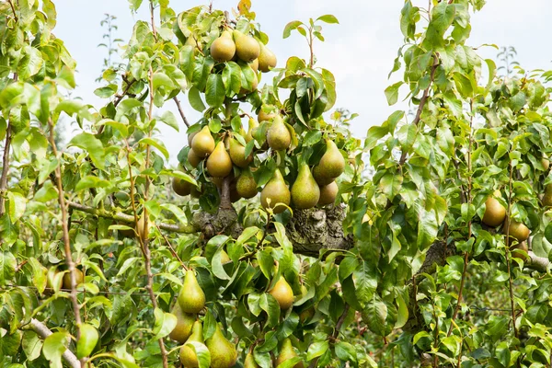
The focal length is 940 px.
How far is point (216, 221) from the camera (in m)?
2.139
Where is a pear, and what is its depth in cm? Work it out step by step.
Pixel: (275, 193)
Endpoints: (274, 212), (278, 169)
Apparent size = √((278 − 274)² + (212 − 169)²) = 43 px
Real size ≈ 9.2 cm
Distance from the camera = focal length × real size / apparent size = 940 × 9.2 / 43 = 201.1 cm
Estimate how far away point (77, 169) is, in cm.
212.6
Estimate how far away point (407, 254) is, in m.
1.849
